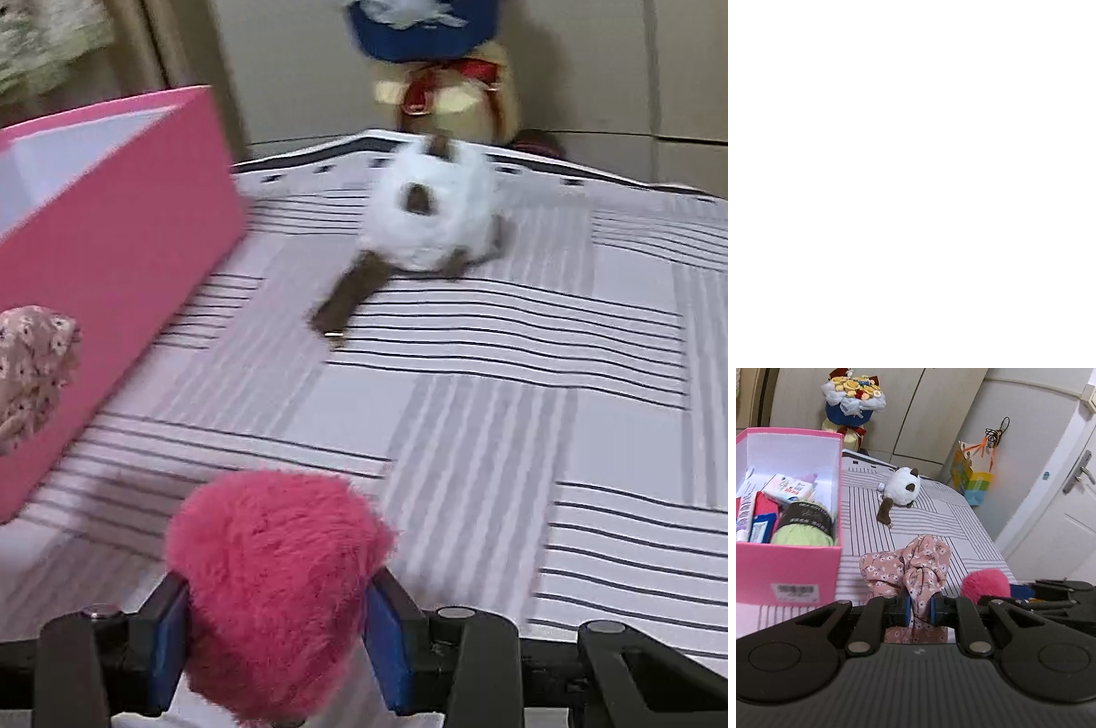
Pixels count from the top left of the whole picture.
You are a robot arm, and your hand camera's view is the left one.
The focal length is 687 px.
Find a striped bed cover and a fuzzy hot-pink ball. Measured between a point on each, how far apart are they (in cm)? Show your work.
Striped bed cover: at (604, 439), depth ≈ 26.3 cm
Fuzzy hot-pink ball: at (278, 586), depth ≈ 12.9 cm
Offset in the image plane ≈ 14.0 cm
Depth offset = 26.3 − 12.9 = 13.4 cm
Total distance = √(offset in the image plane² + depth offset²) = √(14.0² + 13.4²) = 19.4 cm
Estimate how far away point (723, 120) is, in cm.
78.1
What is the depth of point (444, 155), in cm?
34.1
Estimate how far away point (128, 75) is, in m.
1.257
